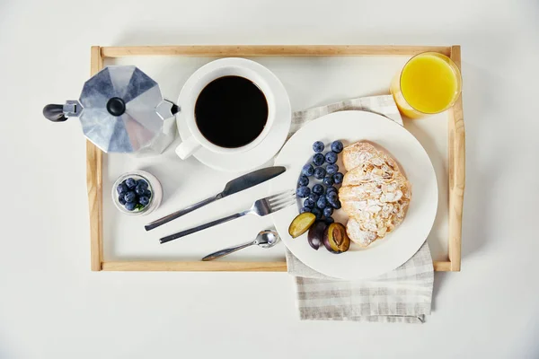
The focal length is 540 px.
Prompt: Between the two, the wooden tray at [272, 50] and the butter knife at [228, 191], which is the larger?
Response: the wooden tray

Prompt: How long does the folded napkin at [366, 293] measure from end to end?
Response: 11.9 inches

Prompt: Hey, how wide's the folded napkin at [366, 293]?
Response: 7.7 inches

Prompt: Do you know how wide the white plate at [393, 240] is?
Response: 8.8 inches

